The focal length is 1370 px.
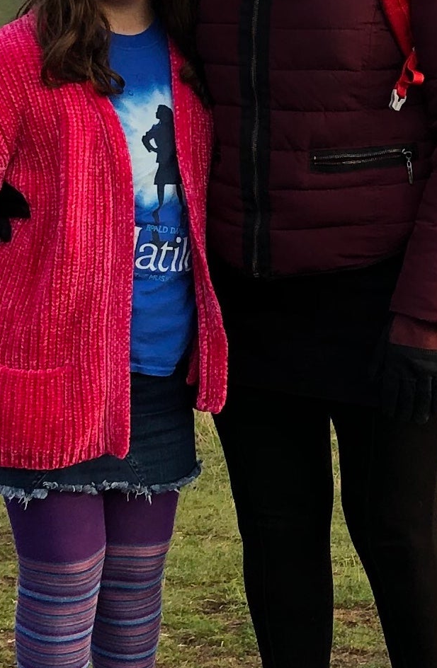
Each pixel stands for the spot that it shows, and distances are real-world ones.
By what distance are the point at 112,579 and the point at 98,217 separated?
30.7 inches

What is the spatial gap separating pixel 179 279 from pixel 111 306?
20 cm

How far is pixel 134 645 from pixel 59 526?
15.4 inches

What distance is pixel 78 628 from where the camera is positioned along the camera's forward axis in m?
2.83

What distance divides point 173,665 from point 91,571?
1.49 m

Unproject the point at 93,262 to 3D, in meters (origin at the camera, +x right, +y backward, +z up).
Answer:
(-0.25, -2.71, 0.14)

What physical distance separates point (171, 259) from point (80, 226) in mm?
239

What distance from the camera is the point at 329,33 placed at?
2655 millimetres

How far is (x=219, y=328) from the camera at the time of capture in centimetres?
284

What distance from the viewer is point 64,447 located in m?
2.71

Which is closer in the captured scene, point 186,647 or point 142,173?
point 142,173

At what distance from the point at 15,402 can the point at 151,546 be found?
1.55 ft

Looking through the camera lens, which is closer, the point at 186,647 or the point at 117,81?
the point at 117,81

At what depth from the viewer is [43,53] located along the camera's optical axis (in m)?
2.66

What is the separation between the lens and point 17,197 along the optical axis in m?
2.73

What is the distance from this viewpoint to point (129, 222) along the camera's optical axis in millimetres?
2735

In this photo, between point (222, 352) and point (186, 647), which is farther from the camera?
point (186, 647)

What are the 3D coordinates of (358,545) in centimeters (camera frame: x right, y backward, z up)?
(30, -300, -45)

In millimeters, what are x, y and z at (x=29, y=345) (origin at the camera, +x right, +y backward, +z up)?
(-370, -2712, -21)

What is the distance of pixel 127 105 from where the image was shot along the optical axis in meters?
2.78

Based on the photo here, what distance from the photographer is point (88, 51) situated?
106 inches
